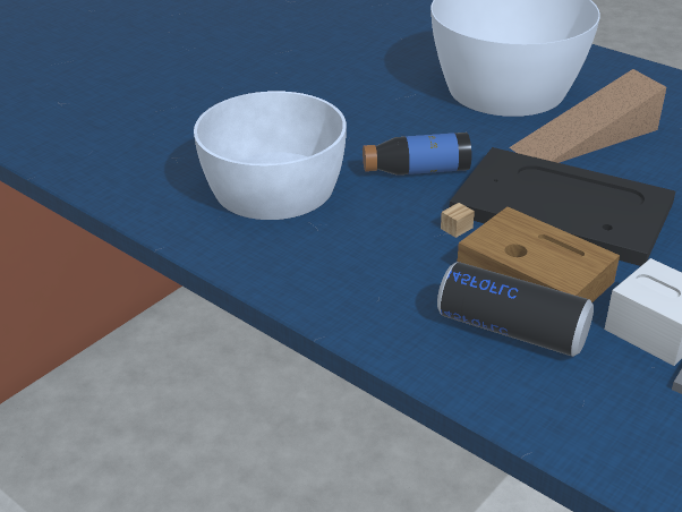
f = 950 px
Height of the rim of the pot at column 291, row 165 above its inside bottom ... 7.2 centimeters
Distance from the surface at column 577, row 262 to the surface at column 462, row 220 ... 13.9 centimeters
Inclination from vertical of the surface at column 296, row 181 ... 7°
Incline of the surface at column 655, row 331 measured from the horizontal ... 90°
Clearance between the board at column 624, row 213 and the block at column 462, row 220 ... 0.5 centimeters
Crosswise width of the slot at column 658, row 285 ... 1.6 centimeters
